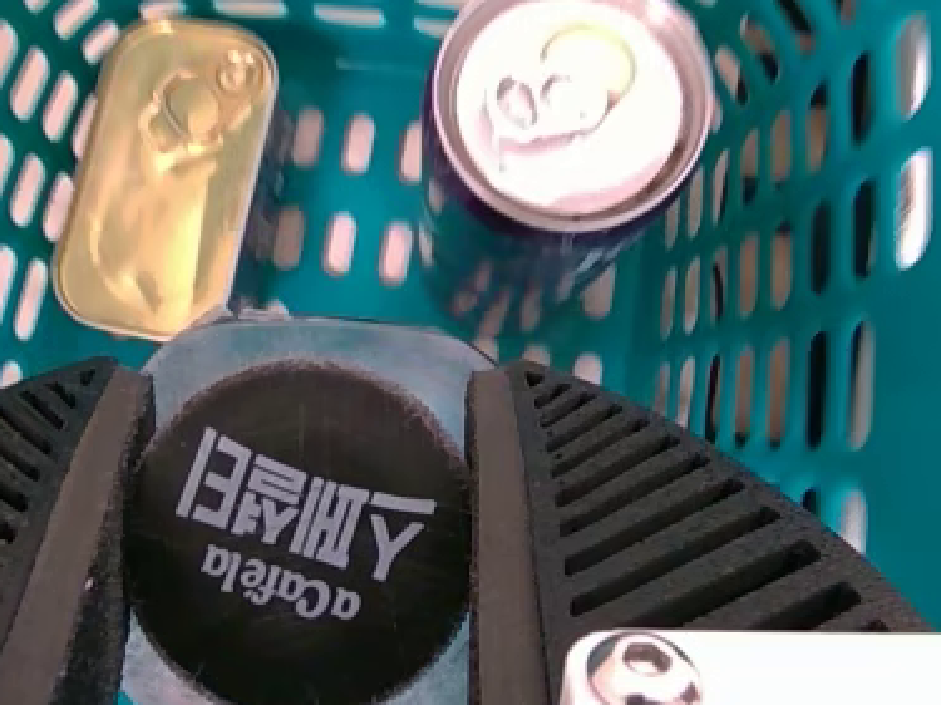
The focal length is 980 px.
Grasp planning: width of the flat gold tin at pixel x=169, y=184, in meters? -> Close to 0.062 m.
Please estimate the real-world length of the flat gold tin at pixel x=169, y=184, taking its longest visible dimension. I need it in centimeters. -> Maybe 10.3 cm.
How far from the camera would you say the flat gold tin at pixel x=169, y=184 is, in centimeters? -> That's 30.1 cm.
